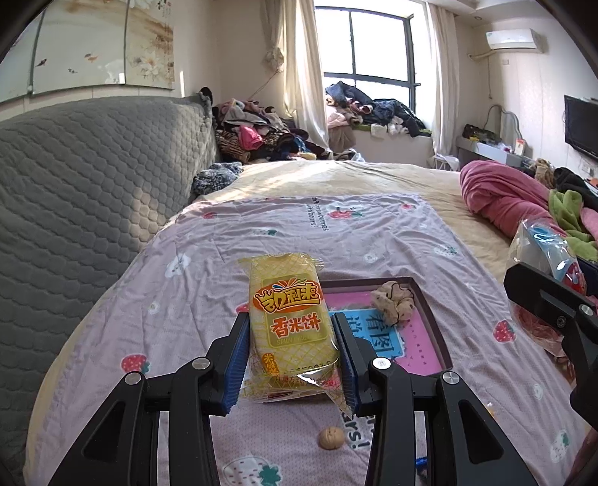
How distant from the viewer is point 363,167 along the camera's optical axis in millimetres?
1378

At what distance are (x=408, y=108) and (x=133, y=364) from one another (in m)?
3.477

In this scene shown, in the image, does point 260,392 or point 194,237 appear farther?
point 194,237

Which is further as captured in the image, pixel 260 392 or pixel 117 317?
pixel 117 317

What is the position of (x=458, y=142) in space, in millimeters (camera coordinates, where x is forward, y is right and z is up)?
(2413, 2130, 1373)

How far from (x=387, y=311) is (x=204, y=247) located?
50.2 cm

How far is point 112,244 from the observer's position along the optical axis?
562mm

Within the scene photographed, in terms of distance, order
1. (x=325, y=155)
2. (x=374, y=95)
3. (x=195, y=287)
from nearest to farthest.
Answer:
1. (x=195, y=287)
2. (x=325, y=155)
3. (x=374, y=95)

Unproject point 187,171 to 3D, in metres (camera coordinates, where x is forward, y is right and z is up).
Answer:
(1.093, -0.575, 0.381)

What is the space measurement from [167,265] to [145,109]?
0.781 metres

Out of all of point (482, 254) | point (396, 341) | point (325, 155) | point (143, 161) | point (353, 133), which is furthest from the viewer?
point (353, 133)

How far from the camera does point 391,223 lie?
27.82 inches

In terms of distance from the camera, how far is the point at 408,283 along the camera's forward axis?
46.5cm

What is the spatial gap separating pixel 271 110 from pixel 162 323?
91.11 inches

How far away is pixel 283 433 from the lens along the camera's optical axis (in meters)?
0.241

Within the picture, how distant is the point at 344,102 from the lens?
244.5 cm

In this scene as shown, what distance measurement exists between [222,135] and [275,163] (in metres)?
0.513

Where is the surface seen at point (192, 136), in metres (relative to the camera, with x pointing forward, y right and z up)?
(1.170, -0.612, 0.629)

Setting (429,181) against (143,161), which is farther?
(429,181)

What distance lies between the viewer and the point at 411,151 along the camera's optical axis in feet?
8.458

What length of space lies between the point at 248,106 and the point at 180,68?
71.3cm

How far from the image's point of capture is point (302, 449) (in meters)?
0.218

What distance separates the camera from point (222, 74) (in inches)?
81.49
